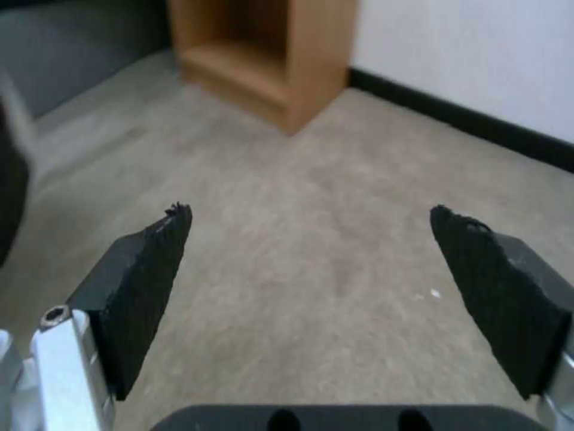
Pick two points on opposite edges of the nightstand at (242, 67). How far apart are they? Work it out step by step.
Real size ~ 49.1 cm
Edge pixels: (180, 67), (348, 67)
Size in the image = 348 - 180 = 168 px
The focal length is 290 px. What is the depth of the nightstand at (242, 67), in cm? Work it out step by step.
Depth = focal length * real size / size in the image = 290 * 49.1 / 168 = 84.8 cm
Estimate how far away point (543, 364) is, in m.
0.074
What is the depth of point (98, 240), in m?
0.479
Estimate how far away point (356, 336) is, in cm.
40.1
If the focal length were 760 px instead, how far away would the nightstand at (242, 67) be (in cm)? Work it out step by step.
Depth = focal length * real size / size in the image = 760 * 49.1 / 168 = 222.1 cm
